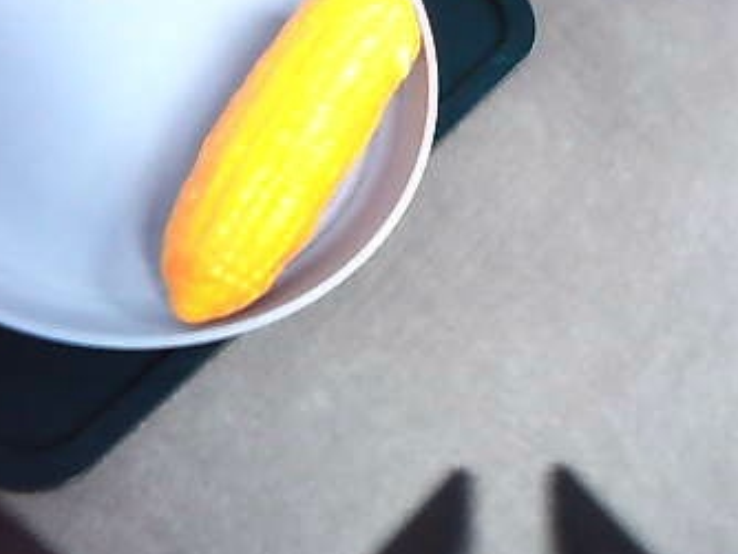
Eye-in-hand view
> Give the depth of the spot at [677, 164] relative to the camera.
41.7 centimeters
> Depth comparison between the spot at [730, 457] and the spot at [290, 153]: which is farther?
the spot at [730, 457]
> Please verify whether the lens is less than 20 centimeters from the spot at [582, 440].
no
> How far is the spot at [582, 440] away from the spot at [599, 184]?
10.6 centimeters
